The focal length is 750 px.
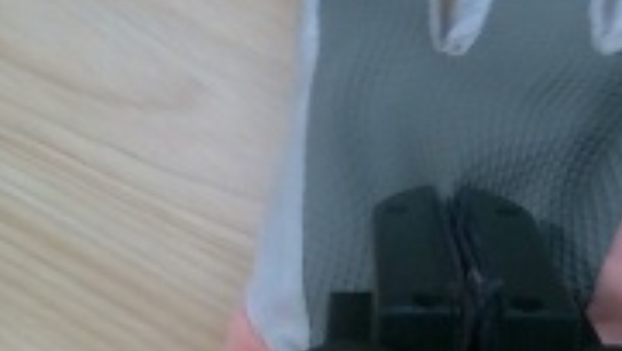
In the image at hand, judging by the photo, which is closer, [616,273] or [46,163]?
[616,273]

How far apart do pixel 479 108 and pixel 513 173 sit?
0.053 ft

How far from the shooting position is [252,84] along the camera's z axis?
0.520 ft

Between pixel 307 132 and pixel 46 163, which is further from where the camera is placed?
pixel 46 163

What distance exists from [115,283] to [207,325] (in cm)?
2.0

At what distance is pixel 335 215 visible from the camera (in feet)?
0.394

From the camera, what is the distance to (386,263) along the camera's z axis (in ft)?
0.283

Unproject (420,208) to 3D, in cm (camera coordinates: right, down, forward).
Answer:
(1.5, 0.4, 10.1)

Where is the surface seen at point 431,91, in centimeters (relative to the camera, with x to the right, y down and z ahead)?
(2.2, -1.5, 13.7)

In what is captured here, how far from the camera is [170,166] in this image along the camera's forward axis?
0.500ft

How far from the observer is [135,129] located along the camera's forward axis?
156mm

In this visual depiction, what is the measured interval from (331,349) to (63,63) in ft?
0.368

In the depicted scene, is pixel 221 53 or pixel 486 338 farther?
pixel 221 53

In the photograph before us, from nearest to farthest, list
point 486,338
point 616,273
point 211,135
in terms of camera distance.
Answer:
point 486,338 < point 616,273 < point 211,135

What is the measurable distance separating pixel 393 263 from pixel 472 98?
0.060 m

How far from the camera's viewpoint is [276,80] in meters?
0.158

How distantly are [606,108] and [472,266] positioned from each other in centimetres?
6.2

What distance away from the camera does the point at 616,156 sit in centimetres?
12.1

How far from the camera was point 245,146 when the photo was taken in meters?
0.152

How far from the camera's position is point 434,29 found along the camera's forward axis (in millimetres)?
148

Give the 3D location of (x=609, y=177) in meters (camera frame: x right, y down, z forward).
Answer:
(0.049, 0.000, 0.119)

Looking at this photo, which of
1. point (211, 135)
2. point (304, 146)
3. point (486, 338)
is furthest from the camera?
point (211, 135)

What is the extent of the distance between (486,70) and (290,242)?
0.052 m
